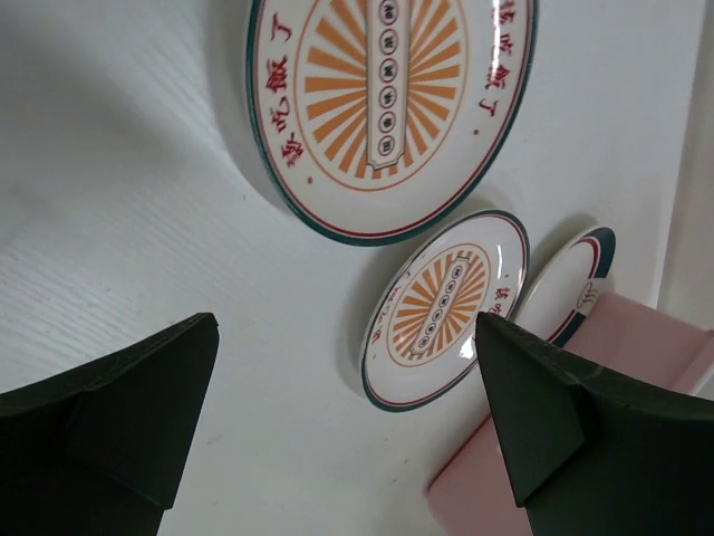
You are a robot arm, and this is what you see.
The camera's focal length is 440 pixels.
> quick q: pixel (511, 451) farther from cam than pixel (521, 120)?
Nope.
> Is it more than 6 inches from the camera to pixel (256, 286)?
Yep.
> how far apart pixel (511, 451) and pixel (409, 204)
Approx. 6.7 inches.
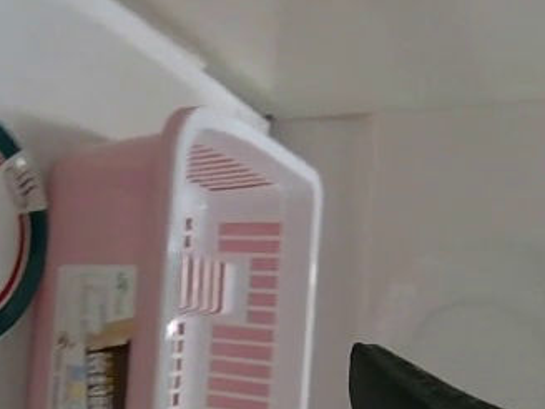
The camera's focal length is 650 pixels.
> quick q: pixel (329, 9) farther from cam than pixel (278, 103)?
Nope.
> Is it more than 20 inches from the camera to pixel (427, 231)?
Yep.
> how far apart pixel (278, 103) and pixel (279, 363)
Approx. 16.6 inches.
